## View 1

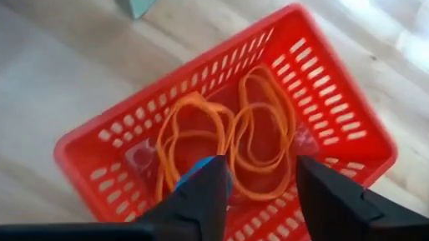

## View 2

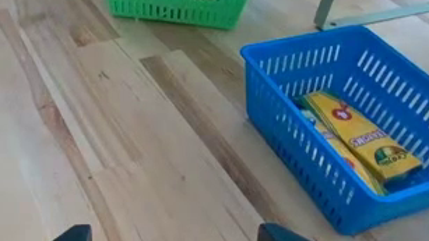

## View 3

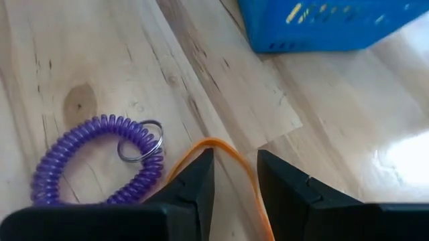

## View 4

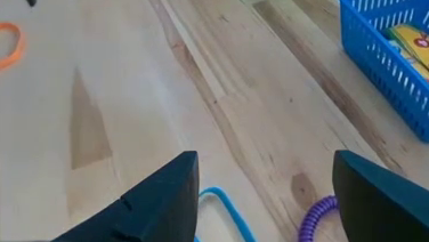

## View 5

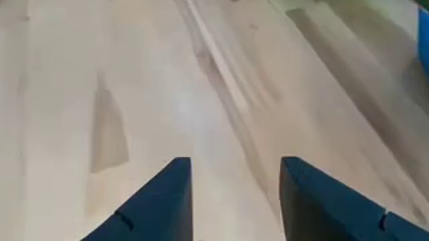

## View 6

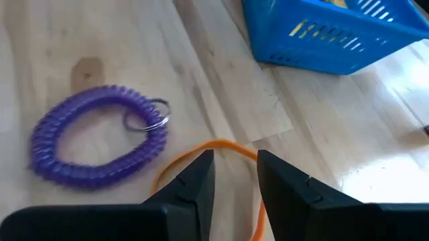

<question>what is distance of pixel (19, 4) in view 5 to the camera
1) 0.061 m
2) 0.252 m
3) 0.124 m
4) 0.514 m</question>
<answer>4) 0.514 m</answer>
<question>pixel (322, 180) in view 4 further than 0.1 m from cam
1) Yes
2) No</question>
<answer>1) Yes</answer>
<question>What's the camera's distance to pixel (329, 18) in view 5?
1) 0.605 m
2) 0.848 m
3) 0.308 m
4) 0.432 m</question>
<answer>4) 0.432 m</answer>
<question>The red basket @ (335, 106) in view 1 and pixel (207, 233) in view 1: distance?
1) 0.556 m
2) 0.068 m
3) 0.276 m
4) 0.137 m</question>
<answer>4) 0.137 m</answer>
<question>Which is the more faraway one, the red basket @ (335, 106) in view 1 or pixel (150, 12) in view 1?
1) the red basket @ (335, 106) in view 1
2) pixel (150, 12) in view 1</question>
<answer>2) pixel (150, 12) in view 1</answer>
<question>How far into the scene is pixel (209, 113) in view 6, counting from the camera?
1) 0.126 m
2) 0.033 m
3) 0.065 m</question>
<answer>1) 0.126 m</answer>
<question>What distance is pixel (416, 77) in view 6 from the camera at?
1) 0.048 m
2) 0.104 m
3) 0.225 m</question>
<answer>3) 0.225 m</answer>
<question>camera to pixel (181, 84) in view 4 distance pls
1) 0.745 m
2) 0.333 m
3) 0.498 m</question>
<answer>2) 0.333 m</answer>
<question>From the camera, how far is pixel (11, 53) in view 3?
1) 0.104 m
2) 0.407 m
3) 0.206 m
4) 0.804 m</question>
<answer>1) 0.104 m</answer>
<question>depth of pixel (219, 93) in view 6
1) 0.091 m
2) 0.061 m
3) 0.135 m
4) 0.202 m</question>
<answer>3) 0.135 m</answer>
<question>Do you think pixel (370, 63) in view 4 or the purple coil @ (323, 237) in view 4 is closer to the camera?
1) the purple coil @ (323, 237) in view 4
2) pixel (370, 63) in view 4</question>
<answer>1) the purple coil @ (323, 237) in view 4</answer>
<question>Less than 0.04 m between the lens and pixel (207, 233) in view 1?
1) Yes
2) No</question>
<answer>2) No</answer>
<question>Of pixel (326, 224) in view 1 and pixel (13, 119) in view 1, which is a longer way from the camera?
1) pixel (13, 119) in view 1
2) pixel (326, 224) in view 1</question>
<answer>1) pixel (13, 119) in view 1</answer>
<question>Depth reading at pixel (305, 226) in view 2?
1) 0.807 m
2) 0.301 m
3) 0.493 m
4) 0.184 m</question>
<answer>2) 0.301 m</answer>
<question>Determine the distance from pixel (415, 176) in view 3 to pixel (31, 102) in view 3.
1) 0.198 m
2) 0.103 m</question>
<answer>1) 0.198 m</answer>
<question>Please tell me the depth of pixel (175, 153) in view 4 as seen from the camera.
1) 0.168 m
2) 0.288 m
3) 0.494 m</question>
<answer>2) 0.288 m</answer>
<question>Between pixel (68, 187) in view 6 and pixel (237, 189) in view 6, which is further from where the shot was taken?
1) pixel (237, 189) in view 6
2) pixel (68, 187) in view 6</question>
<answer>1) pixel (237, 189) in view 6</answer>
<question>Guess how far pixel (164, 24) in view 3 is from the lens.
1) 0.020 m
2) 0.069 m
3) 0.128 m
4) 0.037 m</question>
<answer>3) 0.128 m</answer>
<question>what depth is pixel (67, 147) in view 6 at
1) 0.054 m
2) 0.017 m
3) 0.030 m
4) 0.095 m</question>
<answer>4) 0.095 m</answer>
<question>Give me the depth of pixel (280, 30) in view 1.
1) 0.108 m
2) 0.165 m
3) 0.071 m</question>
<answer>2) 0.165 m</answer>
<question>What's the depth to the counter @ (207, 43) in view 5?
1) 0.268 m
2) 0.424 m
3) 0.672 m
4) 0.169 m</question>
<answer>2) 0.424 m</answer>
